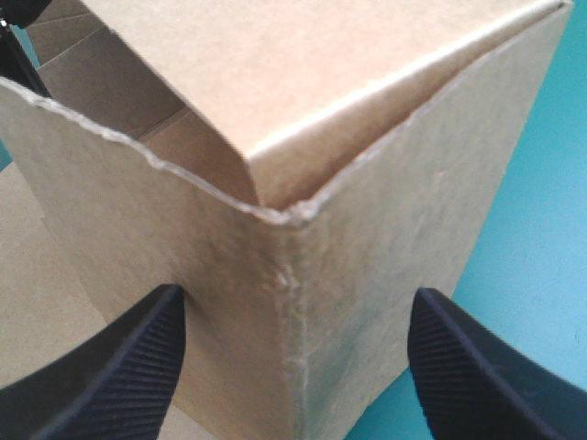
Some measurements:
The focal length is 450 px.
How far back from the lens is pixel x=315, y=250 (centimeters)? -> 8.5 centimeters
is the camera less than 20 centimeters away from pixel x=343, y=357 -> Yep
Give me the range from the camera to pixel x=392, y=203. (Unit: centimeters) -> 10.3 centimeters
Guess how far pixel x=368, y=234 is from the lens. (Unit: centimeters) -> 10.1 centimeters
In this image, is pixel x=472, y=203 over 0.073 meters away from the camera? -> Yep
